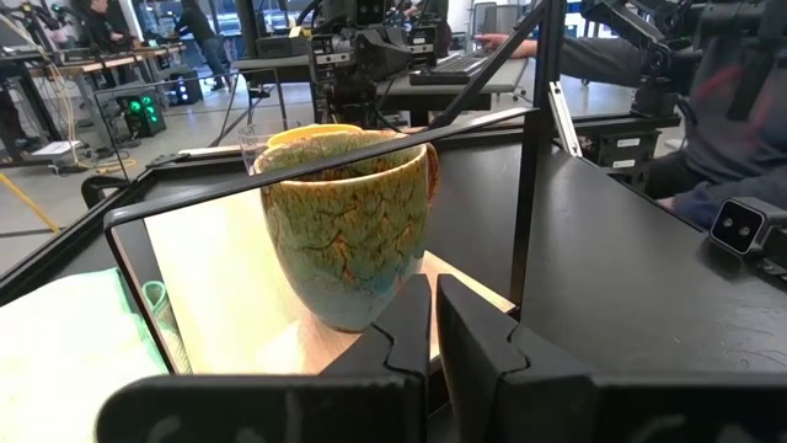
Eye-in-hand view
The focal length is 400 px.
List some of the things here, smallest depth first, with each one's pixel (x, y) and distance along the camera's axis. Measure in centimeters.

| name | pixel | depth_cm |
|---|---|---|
| green ceramic mug | [346, 239] | 20.9 |
| wooden board | [236, 310] | 29.3 |
| black camera | [743, 225] | 37.4 |
| black computer tower | [143, 116] | 388.0 |
| black computer tower | [186, 89] | 439.2 |

